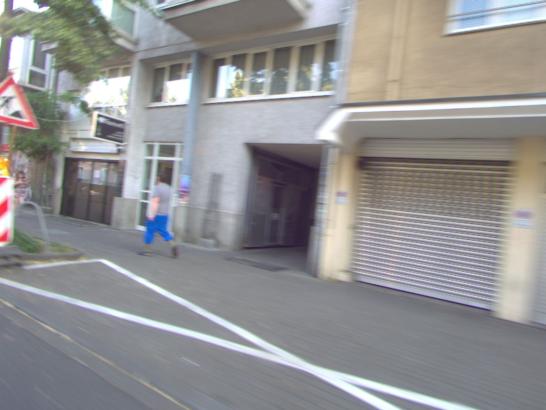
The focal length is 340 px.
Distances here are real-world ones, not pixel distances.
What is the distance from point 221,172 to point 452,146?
6.06 meters

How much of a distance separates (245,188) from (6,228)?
538 centimetres

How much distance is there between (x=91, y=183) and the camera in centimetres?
1298

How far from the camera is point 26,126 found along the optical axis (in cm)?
593

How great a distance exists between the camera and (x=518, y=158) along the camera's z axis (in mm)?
5520

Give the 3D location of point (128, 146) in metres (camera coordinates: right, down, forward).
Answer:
(-4.71, -1.83, 11.67)

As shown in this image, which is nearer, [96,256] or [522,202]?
[522,202]

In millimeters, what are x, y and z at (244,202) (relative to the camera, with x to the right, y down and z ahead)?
(-799, -49, 9790)

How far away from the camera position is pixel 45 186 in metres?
14.1

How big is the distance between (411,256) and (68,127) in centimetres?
1359

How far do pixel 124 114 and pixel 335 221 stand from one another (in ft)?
28.8

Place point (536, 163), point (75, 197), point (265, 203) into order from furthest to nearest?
point (75, 197)
point (265, 203)
point (536, 163)

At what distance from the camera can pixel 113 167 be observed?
12.8 meters

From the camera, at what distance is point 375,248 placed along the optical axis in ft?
23.6

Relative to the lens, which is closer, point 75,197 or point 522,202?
point 522,202

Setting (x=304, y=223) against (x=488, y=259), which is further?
(x=304, y=223)

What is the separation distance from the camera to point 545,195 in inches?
219

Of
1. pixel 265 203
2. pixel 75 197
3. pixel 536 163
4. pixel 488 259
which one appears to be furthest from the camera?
pixel 75 197

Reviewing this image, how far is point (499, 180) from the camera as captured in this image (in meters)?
6.01

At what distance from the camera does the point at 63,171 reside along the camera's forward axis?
14.1 metres

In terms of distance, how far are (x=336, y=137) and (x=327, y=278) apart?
9.37 ft

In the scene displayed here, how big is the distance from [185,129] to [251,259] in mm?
4251

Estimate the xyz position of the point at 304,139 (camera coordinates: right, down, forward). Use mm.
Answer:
(798, -1550, 8490)
